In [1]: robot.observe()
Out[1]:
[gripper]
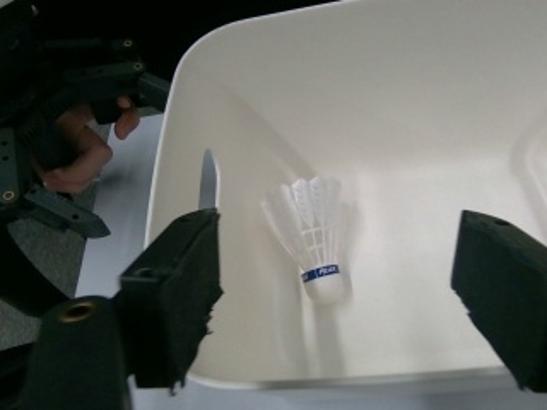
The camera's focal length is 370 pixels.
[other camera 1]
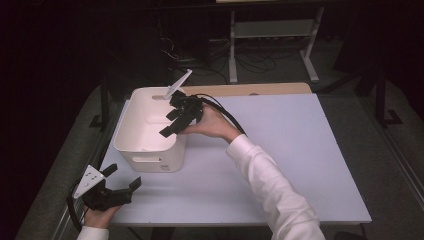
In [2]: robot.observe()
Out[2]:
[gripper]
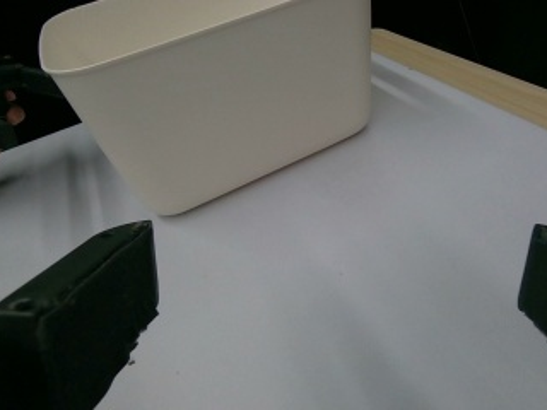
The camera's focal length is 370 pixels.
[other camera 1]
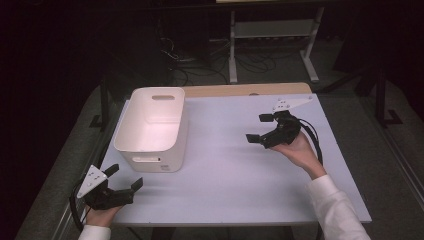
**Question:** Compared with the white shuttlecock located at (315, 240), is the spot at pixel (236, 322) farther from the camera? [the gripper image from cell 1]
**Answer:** No

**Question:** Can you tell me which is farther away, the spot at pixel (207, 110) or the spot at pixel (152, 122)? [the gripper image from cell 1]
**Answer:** Probably the spot at pixel (152, 122).

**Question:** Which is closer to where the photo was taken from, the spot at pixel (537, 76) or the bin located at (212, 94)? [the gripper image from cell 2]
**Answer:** The bin located at (212, 94), I think.

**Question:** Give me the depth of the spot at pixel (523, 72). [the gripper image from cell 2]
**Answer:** Somewhere near 114.2 cm.

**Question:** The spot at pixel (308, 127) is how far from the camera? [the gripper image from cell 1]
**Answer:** It's roughly 26.1 cm from the lens.

